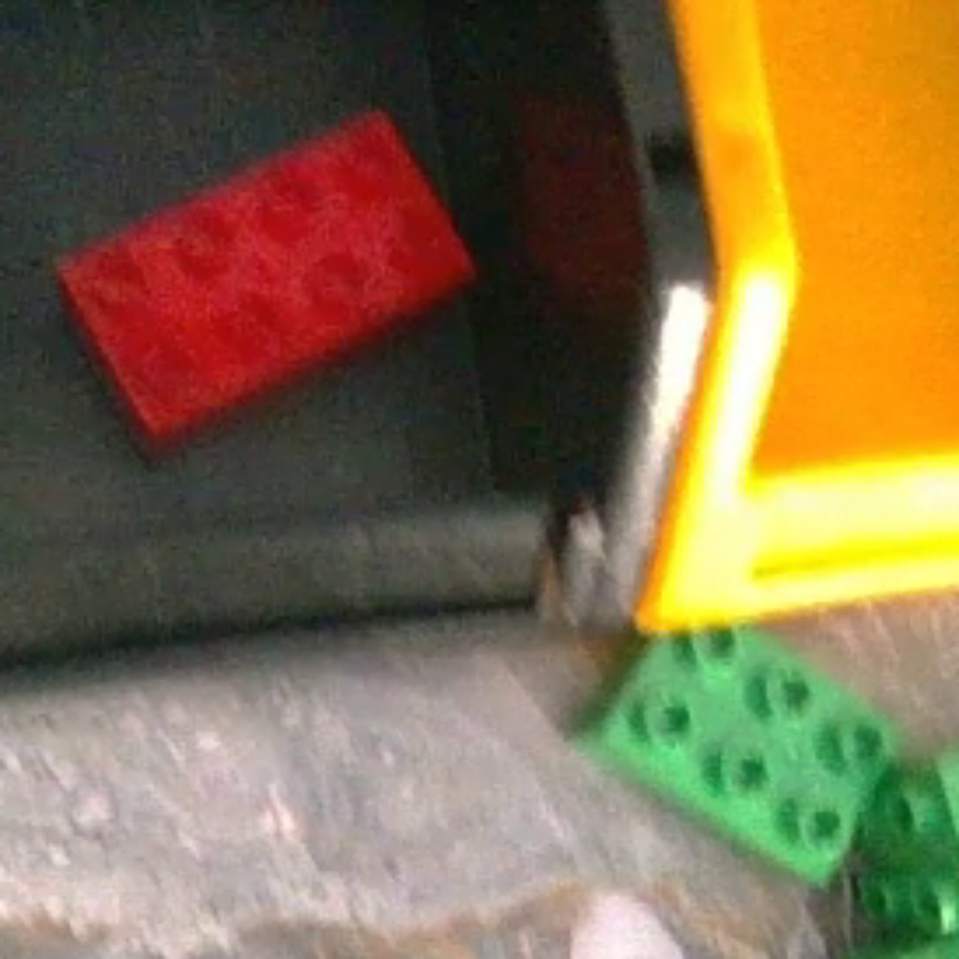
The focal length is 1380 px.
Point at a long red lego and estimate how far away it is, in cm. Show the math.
Location: (264, 278)
Edge pixels: (103, 359), (432, 194)
Size in pixels = √((432 - 103)² + (359 - 194)²) = 368 px
Physical size ≈ 6.4 cm
Depth = focal length × physical size / size in pixels = 1380 × 6.4 / 368 = 24.0 cm
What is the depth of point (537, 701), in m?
0.250
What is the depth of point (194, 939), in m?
0.234
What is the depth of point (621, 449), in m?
0.197
